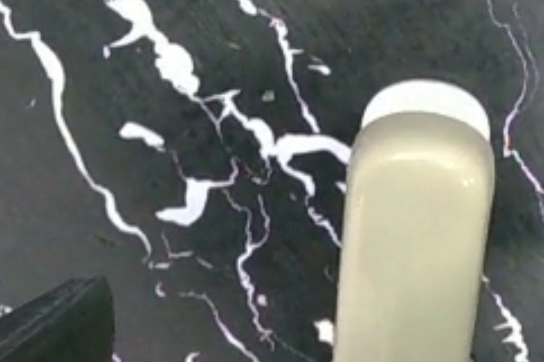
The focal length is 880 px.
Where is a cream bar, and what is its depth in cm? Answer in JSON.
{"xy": [412, 324], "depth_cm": 17.4}
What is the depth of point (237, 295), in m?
0.229
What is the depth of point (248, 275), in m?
0.227
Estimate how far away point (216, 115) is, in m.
0.215
